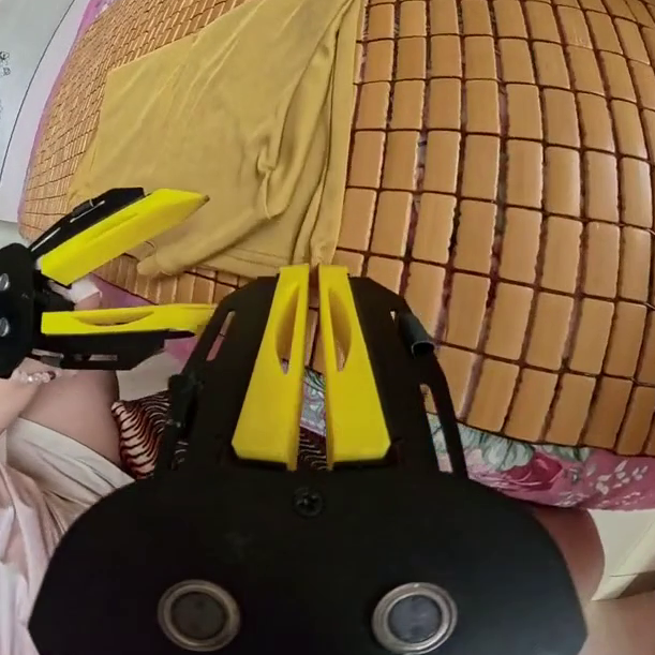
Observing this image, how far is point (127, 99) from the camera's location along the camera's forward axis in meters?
0.25

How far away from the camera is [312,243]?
0.15 meters

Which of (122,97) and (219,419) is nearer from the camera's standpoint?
(219,419)

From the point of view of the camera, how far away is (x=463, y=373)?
5.28 inches

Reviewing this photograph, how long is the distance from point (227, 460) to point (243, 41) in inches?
11.47

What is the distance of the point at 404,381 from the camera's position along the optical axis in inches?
3.04

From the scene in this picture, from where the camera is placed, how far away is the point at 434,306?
0.14m

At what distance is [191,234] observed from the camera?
193 millimetres

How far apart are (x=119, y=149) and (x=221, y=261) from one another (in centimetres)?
24.0

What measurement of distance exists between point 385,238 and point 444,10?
0.15 m

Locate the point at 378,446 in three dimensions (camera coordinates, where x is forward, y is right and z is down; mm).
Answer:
(65, 11, 27)

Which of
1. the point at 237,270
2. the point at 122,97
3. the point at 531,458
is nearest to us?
the point at 531,458

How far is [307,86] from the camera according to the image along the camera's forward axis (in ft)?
0.45

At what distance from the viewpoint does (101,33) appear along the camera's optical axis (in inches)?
13.70

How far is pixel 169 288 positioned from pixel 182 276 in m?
0.02

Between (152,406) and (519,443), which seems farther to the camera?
(152,406)

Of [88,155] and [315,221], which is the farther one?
[88,155]

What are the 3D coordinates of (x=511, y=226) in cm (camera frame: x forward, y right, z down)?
(11.7, 8.5, -4.2)

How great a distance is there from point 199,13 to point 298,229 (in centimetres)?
32.8

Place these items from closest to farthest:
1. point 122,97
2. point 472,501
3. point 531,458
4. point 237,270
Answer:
point 472,501 < point 531,458 < point 237,270 < point 122,97

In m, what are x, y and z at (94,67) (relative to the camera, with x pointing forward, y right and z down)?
(0.326, -0.470, -0.491)

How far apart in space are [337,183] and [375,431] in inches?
5.03

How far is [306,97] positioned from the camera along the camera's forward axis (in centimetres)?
14.0
